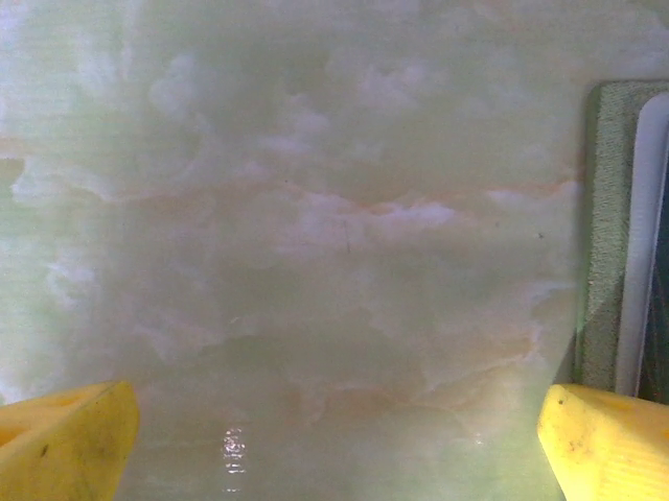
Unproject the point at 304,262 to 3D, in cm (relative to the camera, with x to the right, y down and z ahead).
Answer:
(-0.7, 0.3, 9.6)

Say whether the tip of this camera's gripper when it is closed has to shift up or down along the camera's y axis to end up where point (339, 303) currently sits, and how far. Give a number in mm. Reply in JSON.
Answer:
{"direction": "up", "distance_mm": 17}

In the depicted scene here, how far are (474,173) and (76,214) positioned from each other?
0.310 ft

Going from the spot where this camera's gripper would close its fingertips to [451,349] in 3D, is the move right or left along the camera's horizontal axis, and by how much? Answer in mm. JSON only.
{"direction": "right", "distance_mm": 26}

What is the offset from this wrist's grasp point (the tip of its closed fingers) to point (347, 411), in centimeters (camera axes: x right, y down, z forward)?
(0.2, 0.8, 0.0)

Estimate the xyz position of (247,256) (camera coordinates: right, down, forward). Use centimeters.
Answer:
(-2.0, 0.1, 9.6)

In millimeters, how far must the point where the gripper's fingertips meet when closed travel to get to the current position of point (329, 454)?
18

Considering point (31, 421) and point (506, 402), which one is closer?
point (31, 421)

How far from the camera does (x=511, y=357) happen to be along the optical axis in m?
0.093

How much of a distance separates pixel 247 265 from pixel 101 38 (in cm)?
6.5

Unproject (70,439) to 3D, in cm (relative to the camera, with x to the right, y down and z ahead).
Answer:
(-4.7, 3.4, 7.3)

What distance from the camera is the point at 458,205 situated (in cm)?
9.4

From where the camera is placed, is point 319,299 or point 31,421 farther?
point 319,299

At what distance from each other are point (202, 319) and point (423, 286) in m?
0.052

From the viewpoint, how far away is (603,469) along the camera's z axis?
75 mm

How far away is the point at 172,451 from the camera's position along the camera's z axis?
9.8 centimetres

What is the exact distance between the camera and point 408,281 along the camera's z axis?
9.4 centimetres

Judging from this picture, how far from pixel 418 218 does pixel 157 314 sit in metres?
0.066

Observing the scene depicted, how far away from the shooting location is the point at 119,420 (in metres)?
0.088

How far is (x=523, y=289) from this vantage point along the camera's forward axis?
3.66 inches

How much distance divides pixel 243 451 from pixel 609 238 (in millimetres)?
98

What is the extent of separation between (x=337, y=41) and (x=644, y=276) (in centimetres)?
8.7

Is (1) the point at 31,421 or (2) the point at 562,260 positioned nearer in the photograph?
(1) the point at 31,421

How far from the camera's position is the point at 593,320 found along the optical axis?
0.092 meters

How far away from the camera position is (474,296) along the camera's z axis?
3.69 inches
